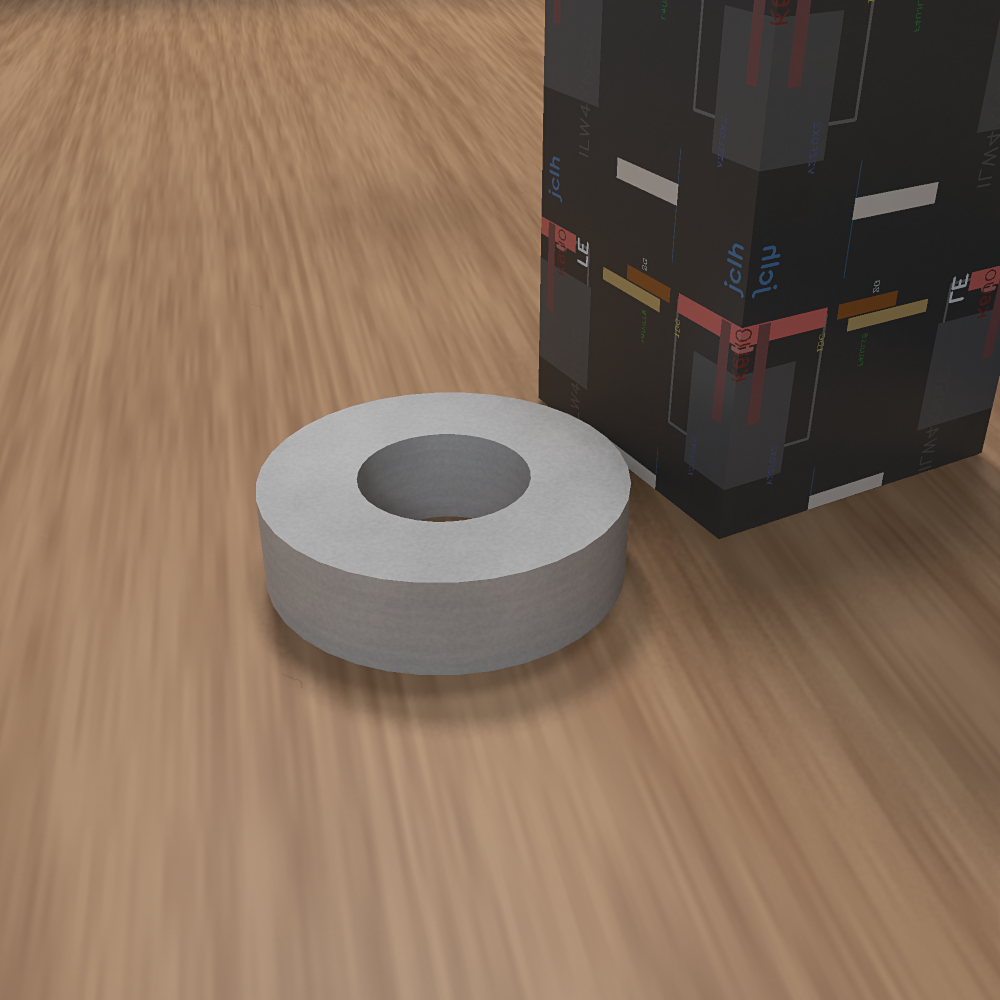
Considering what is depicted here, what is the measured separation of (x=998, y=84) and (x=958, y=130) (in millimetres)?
11

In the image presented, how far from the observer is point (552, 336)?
10.94 inches

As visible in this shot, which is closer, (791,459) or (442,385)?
(791,459)

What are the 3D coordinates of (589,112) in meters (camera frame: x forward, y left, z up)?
(0.241, -0.018, 0.077)

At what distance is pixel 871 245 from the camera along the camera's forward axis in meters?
0.222

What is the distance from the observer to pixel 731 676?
0.672 feet

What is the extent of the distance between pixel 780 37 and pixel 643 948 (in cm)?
13.7

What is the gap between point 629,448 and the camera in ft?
0.854

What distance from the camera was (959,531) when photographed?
24.3cm

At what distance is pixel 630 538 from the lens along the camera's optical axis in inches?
9.48

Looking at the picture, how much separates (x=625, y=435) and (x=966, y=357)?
7.1 cm

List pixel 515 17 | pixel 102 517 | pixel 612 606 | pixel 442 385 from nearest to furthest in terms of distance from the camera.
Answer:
pixel 612 606 → pixel 102 517 → pixel 442 385 → pixel 515 17

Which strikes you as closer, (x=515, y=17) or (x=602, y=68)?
(x=602, y=68)

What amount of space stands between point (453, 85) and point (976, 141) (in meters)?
0.388

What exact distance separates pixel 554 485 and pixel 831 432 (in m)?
0.060

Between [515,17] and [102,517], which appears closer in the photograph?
[102,517]

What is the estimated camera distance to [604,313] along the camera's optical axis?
255 mm

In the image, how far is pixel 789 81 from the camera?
196mm

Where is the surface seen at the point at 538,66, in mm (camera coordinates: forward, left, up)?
(607, -19, 216)

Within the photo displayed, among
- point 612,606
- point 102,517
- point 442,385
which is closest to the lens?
point 612,606

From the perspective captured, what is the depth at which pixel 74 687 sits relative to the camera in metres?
0.202

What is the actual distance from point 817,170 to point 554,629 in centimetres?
9.0

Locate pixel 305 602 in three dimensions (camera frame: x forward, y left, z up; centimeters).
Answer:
(20.8, 3.3, -1.7)
